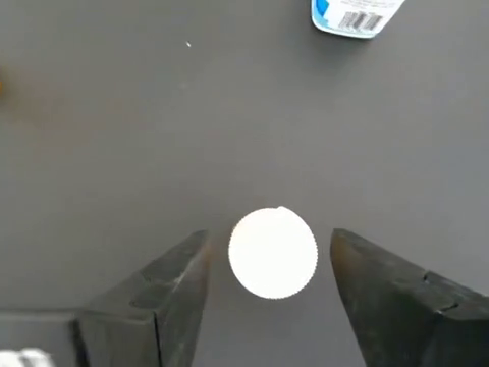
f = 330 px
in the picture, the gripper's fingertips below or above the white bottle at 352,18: below
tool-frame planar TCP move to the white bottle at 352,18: 4.4 centimetres right, 7.5 centimetres up
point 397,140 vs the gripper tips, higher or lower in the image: higher
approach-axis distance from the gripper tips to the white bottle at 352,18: 7.6 centimetres
